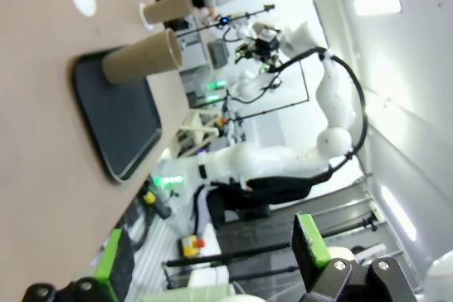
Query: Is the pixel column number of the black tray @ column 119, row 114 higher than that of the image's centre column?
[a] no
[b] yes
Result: [a] no
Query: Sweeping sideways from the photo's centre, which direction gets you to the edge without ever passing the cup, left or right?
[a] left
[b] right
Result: [b] right
